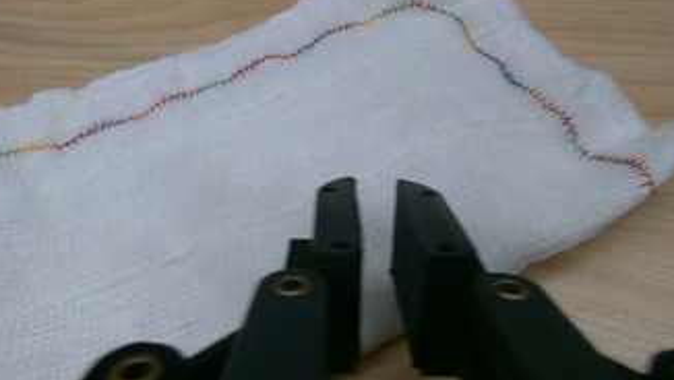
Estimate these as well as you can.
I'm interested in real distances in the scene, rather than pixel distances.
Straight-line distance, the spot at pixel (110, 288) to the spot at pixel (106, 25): 15 cm.
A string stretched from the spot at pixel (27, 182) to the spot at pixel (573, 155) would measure 17 cm.
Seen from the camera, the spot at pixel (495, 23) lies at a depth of 17 cm.
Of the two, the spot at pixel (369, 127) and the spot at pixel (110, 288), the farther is the spot at pixel (369, 127).
